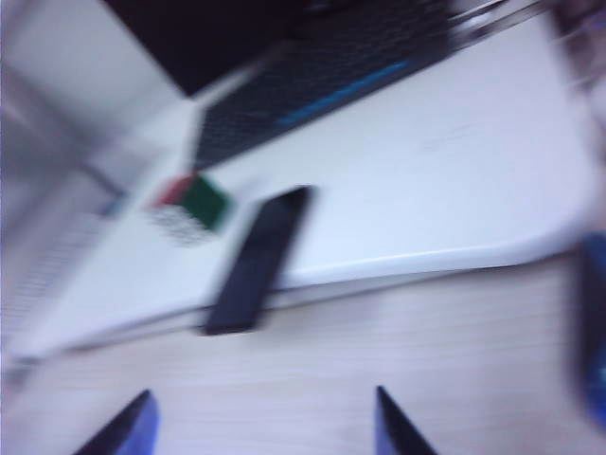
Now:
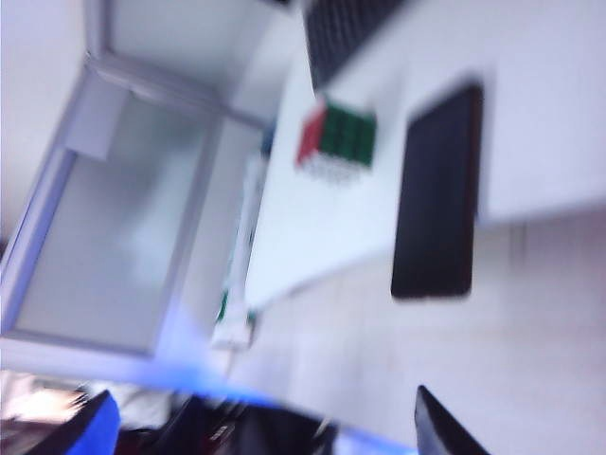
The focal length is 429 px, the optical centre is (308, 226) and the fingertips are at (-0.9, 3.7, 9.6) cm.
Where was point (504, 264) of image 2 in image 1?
[301, 328]
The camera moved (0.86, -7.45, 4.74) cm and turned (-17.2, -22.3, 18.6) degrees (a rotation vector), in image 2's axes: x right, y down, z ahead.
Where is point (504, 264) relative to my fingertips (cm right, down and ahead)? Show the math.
In image 1: (301, 328)
Lens distortion: small
With the camera's turn undone = (301, 328) rotated by (17.2, 22.3, -18.6) degrees = (486, 169)
Shift in y = 169 - 264 = -95 px
Pixels from centre = 169 - 226 = -57 px
Depth = (focal length × move down - pixels from centre × move ahead) / shift = (429 × (-7.45) - (-57) × 4.74) / (-95) = (-3196.05 - (-270.18)) / (-95) = -2925.87 / (-95) = 30.8 cm
Right of the camera ≈ 13.9 cm
Down from the camera ≈ 2.8 cm
From the fingertips = (right, down, depth) - fingertips = (13.9, 2.8, 30.8) - (-0.9, 3.7, 9.6) = (14.8, -0.9, 21.2) cm
Would the fingertips close on that exact spot? no
